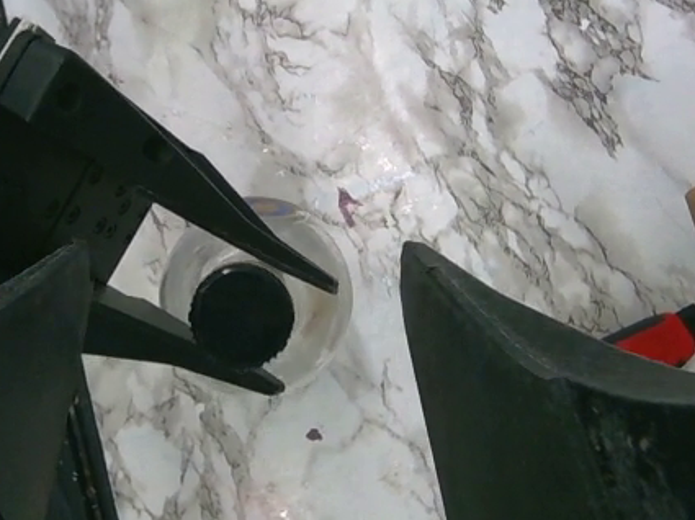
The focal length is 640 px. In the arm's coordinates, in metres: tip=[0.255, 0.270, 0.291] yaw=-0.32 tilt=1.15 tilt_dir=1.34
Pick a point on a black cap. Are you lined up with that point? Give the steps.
Black cap: pixel (242, 316)
Going straight down, the gripper lands at: (269, 274)
Offset right in the picture ~ -0.008 m
Offset up in the picture ~ -0.012 m
Picture right, in the arm's axes = (cos(yaw), sin(yaw)) = (cos(-0.32), sin(-0.32)) = (0.949, -0.315)
Picture up, in the arm's axes = (-sin(yaw), cos(yaw)) = (0.315, 0.949)
Move = offset right * picture right + offset up * picture up = -0.008 * (0.949, -0.315) + (-0.012) * (0.315, 0.949) = (-0.011, -0.009) m
New position = tip + move = (0.255, 0.270) + (-0.011, -0.009) = (0.244, 0.261) m
Length of the move = sqrt((-0.011)**2 + (-0.009)**2) = 0.014 m
Lined up (within 0.02 m)? 0.014 < 0.02, so yes
